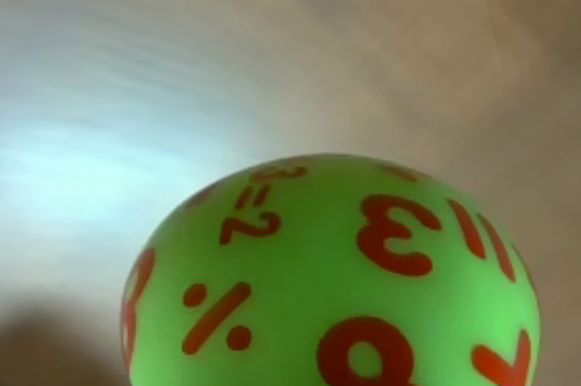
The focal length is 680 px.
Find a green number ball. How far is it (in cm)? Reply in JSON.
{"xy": [333, 309], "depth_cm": 6.9}
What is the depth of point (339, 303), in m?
0.069
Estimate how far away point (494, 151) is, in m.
0.193
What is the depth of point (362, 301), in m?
0.070
